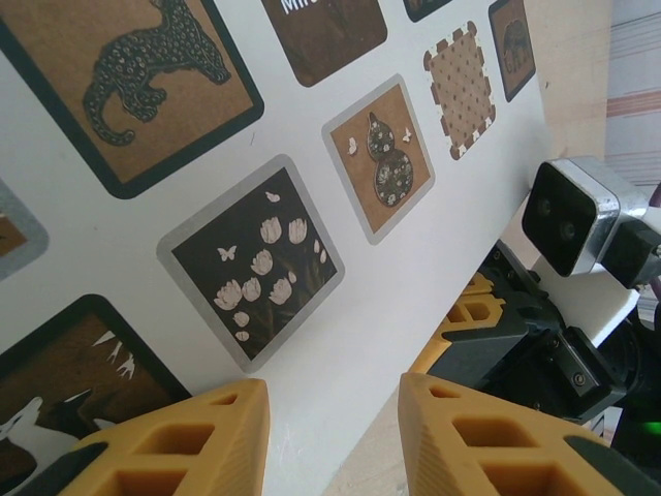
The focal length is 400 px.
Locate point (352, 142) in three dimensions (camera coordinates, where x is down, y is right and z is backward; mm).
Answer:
(-28, 7, -110)

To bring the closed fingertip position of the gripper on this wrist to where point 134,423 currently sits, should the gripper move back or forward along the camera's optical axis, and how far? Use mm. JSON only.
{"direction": "back", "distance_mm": 24}

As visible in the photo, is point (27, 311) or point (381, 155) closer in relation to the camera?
point (27, 311)

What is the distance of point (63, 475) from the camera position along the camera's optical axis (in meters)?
0.056

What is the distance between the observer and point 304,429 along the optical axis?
0.345ft

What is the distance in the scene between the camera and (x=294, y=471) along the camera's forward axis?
10.4cm

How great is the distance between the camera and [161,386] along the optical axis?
7.9cm

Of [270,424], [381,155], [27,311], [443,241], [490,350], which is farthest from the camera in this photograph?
[490,350]

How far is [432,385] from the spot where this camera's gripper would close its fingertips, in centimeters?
2.4

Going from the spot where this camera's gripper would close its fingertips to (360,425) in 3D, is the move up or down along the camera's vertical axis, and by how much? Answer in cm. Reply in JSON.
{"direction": "down", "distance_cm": 2.0}

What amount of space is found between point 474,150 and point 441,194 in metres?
0.028

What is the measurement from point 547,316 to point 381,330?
0.106 meters

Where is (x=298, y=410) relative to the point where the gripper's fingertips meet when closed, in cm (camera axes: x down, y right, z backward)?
(0.8, -0.8, -1.0)

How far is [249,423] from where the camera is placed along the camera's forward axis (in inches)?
2.98

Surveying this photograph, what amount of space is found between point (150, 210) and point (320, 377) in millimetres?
62

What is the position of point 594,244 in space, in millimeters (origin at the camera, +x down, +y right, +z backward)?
(0, 112, -166)

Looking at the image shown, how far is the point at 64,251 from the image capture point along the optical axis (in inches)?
2.64

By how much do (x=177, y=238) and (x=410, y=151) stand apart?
0.259 feet

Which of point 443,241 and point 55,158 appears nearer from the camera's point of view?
point 55,158

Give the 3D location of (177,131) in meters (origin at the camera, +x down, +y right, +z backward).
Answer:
(-0.022, -0.029, -0.078)

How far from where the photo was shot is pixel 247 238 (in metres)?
0.090

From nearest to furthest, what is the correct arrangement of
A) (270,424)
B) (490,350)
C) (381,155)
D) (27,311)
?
(27,311) < (270,424) < (381,155) < (490,350)

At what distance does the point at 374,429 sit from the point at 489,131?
0.193 meters

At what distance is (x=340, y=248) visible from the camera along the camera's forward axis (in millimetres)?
110

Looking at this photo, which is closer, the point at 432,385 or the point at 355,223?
the point at 432,385

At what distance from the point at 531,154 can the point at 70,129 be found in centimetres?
18.9

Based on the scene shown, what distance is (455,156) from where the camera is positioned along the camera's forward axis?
145 millimetres
